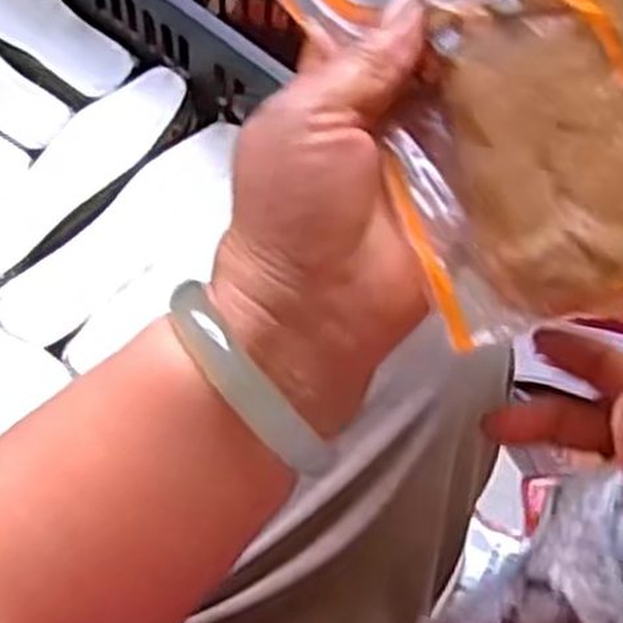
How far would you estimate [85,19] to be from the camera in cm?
83.7

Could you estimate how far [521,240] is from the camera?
298mm

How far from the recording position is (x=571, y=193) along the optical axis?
0.293 meters

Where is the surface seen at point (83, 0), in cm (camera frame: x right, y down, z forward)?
(-19.3, -26.3, 82.6)

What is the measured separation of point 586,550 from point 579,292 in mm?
72

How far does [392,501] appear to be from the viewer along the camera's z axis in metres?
0.426

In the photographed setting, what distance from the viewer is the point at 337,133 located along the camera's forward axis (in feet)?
0.971

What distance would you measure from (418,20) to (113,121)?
1.706ft

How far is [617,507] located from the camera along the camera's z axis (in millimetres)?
296

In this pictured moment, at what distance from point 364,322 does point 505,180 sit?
2.30 inches

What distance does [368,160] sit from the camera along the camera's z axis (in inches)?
11.83

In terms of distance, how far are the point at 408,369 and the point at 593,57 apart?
0.176m

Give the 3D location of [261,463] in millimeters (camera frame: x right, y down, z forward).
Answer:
(-16, 46, 309)

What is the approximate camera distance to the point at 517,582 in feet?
0.995

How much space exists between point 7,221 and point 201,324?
1.625ft

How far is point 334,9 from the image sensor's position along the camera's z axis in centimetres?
32.7

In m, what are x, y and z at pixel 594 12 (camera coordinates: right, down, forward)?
(0.080, -0.086, 0.295)

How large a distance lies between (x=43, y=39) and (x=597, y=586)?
28.21 inches
